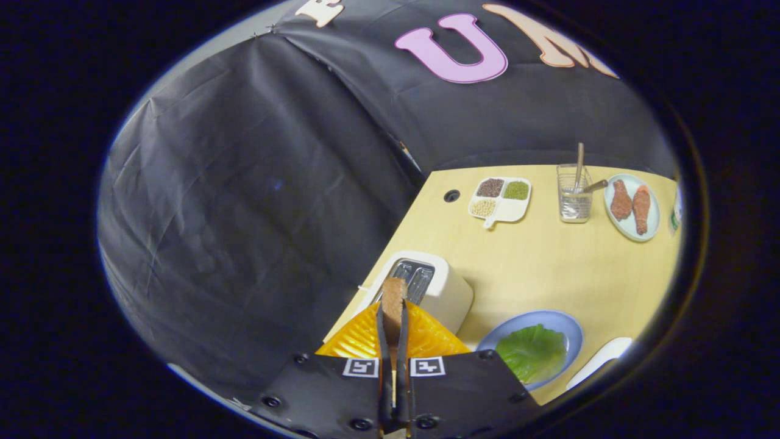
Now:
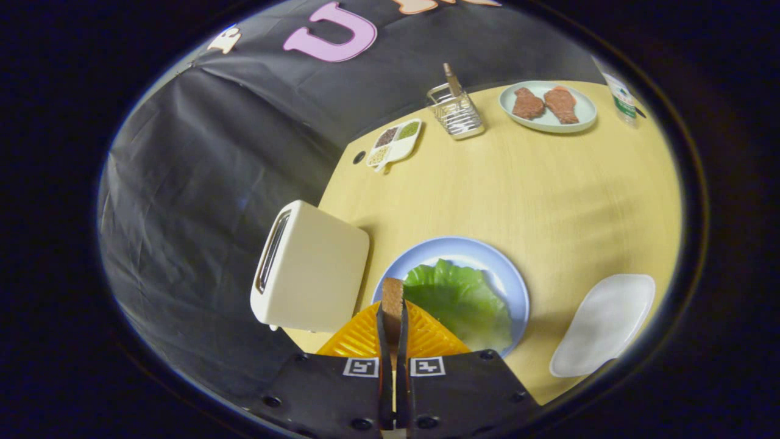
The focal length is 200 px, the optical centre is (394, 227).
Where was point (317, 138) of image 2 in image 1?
[398, 153]
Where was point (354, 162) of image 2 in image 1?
[446, 199]
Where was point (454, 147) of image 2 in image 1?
[561, 229]
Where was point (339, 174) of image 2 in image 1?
[424, 205]
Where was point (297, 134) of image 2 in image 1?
[384, 145]
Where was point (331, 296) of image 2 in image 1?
hidden
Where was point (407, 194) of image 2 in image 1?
[514, 260]
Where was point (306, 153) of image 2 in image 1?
[388, 169]
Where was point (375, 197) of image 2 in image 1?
[477, 251]
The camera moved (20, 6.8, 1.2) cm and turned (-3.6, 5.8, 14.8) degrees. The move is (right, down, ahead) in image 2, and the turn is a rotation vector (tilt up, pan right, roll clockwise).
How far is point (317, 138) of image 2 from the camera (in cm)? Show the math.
Match in image 1: (398, 153)
Lens distortion: too large to triangulate
Estimated depth ≈ 76.2 cm
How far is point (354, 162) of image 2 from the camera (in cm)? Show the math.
Match in image 1: (446, 199)
Lens distortion: too large to triangulate
Estimated depth ≈ 62.7 cm
